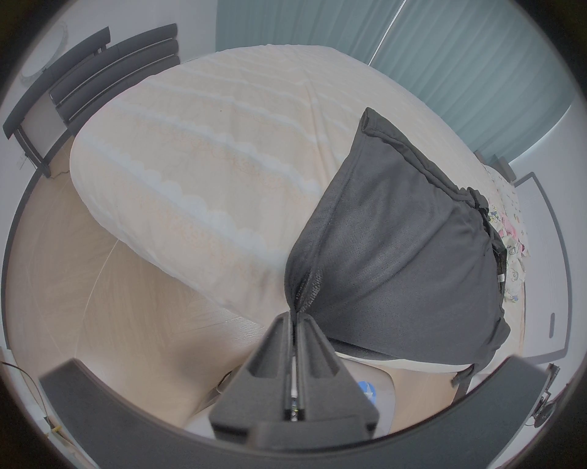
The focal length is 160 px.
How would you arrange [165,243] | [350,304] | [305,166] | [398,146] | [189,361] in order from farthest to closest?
[189,361]
[398,146]
[305,166]
[350,304]
[165,243]

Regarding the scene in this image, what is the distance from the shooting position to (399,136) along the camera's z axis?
0.20 meters

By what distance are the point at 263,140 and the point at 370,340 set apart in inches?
9.21

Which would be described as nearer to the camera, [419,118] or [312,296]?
[312,296]

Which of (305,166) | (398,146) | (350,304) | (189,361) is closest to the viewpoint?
(350,304)

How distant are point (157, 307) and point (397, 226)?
0.64 metres

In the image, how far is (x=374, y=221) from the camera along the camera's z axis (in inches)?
5.75

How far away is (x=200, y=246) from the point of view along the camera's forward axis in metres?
0.11

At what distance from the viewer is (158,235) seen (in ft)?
0.35

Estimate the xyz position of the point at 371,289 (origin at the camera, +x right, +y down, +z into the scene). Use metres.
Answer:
(0.076, 0.053, 0.139)

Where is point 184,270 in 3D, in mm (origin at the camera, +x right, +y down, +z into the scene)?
(-86, 29, 111)

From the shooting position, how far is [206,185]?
0.12m

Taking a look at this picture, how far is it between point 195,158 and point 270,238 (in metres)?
0.11

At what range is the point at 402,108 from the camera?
1.172 ft

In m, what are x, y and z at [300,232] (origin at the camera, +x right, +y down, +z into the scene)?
(0.006, -0.001, 0.128)

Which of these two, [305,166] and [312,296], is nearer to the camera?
[312,296]

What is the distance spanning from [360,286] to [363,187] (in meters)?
0.10

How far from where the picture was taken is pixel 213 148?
135 mm

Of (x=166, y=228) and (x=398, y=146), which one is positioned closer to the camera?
(x=166, y=228)

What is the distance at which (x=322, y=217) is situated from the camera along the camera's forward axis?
0.13 meters

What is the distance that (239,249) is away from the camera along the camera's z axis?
0.376 ft

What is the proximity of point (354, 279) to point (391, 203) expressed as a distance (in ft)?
0.32

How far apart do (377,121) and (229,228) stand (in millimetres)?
269
